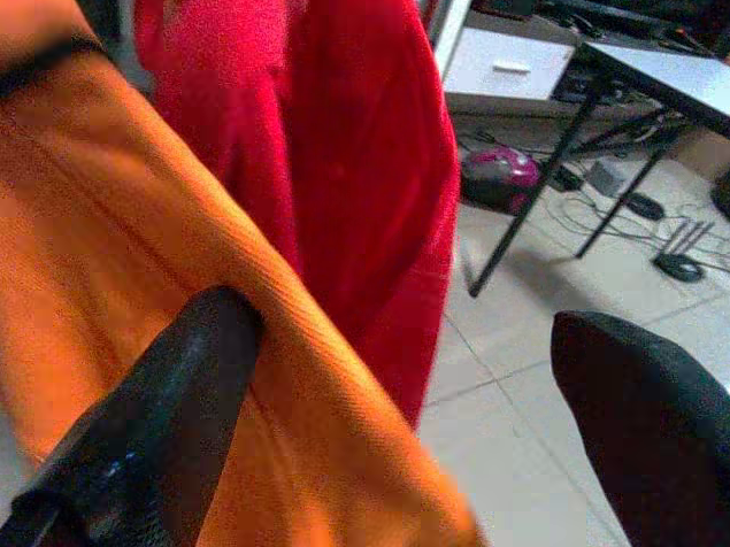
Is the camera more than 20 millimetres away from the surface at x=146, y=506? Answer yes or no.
Yes
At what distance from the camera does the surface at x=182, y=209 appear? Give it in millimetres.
Roughly 96 millimetres
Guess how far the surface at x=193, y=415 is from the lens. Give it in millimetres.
Roughly 67 millimetres
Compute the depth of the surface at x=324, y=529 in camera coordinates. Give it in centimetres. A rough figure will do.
Roughly 11 centimetres
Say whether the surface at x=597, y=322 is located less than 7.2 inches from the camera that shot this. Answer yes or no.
Yes
